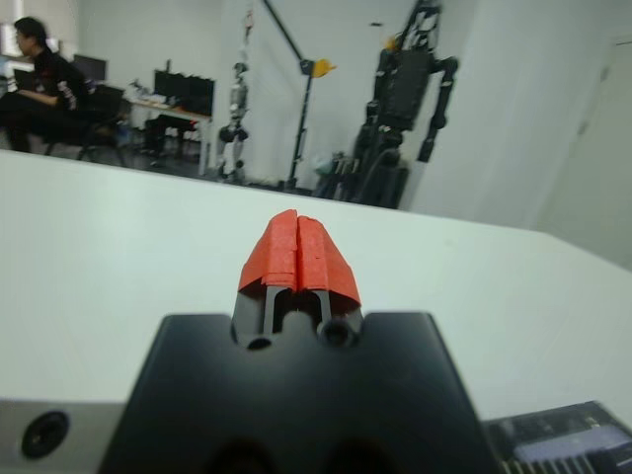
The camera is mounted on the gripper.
1. Tell me which of point [626, 149] and point [40, 243] sits nearer to the lens.
point [40, 243]
2. Depth to point [604, 32], please. No need to be exact.
2.6 m
3. How far is point [323, 93] from where the picture was taken? No need to be exact.
3.4 m
4. Pick the farther one: point [416, 64] or point [419, 261].
point [416, 64]
5. Find the depth of point [555, 145]. No need to be exact.
3.1 m
